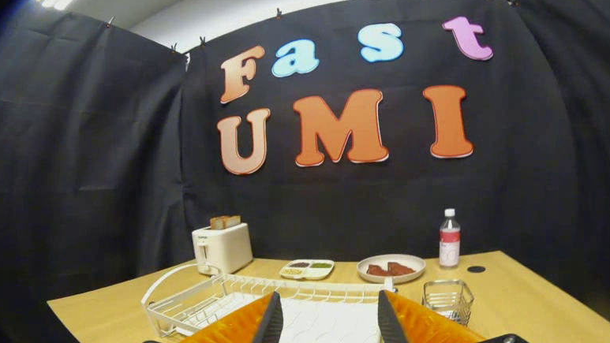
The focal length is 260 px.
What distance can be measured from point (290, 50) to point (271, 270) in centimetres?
101.6

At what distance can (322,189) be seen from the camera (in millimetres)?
910

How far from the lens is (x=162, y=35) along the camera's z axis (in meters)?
1.862

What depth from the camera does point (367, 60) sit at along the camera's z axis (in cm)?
90.8

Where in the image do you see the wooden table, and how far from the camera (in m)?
[523, 314], 0.248 m

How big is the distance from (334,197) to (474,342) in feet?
2.719

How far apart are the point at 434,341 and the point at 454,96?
935 mm

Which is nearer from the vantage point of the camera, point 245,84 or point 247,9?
point 245,84

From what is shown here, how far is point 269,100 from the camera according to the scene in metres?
1.040

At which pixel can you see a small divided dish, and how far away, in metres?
(306, 269), 0.704 metres

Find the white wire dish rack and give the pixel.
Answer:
[330, 329]

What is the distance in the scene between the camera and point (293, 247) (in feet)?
3.038

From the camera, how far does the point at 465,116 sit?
0.757 meters

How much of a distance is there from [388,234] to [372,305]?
1.345ft

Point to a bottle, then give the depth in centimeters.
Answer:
(448, 239), 58.3 centimeters

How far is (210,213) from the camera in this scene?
1088mm

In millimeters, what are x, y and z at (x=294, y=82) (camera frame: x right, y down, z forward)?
(-47, -422, 1009)

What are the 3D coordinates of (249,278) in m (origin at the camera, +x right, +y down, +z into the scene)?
(-0.121, 0.257, 0.495)

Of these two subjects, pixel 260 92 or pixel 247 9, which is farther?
pixel 247 9

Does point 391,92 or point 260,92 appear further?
point 260,92

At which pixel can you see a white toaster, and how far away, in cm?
(221, 246), 68.8 cm

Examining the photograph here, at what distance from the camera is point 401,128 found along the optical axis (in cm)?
83.3

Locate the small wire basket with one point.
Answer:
[447, 300]
